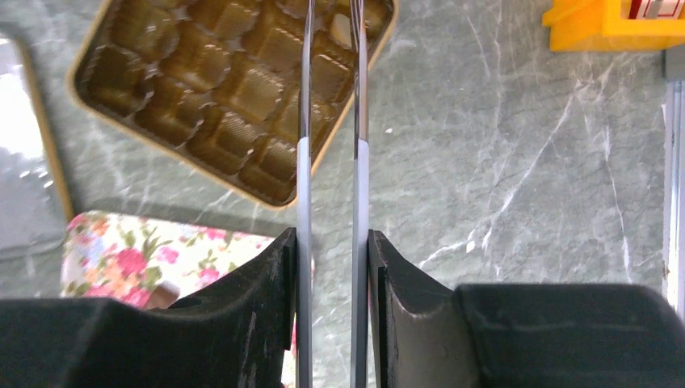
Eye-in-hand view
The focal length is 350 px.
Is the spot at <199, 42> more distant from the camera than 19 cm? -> yes
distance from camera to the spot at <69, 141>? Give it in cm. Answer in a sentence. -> The distance from the camera to the spot at <69, 141> is 30.1 cm.
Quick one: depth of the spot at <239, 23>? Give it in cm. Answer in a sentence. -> The camera sees the spot at <239, 23> at a depth of 28.1 cm.
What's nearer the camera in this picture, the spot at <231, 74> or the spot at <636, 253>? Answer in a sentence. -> Looking at the spot at <231, 74> and the spot at <636, 253>, the camera sits closer to the spot at <231, 74>.
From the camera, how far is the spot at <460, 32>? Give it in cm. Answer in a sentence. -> The distance from the camera to the spot at <460, 32> is 30.9 cm.
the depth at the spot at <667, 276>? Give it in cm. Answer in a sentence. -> Looking through the camera, the spot at <667, 276> is about 34.9 cm away.
